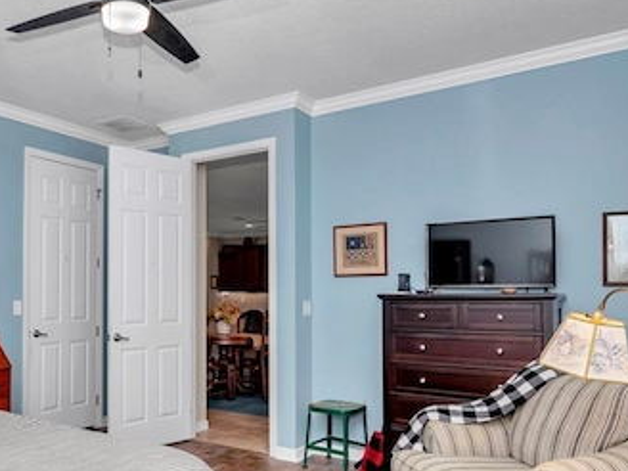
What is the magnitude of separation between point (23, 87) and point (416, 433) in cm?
333

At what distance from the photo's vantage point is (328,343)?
14.7 ft

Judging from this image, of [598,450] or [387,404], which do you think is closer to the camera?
[598,450]

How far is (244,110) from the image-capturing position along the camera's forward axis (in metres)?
4.57

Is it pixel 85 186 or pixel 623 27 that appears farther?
pixel 85 186

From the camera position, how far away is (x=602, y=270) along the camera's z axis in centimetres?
373

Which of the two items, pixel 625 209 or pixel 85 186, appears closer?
pixel 625 209

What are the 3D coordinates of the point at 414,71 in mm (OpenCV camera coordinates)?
(613, -1051, 4086)

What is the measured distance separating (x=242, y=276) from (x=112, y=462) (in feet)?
31.4

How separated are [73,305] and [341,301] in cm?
222

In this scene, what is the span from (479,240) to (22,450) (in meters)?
2.99

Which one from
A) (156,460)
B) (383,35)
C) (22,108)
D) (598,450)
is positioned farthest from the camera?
(22,108)

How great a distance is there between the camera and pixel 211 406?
6164 mm

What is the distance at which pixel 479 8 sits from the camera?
10.6ft

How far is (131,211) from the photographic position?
170 inches

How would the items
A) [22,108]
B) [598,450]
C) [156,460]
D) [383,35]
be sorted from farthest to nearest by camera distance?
[22,108], [383,35], [598,450], [156,460]

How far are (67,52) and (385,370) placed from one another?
2.74 m

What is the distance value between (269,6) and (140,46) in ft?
2.86

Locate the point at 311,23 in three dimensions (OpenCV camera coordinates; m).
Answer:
(-0.04, -1.12, 3.26)

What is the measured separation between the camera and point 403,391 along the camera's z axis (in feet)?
12.2

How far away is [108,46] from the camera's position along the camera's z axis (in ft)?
11.0

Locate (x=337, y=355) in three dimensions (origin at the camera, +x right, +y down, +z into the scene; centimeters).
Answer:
(15, 90, 444)

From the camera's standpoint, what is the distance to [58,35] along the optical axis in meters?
3.16
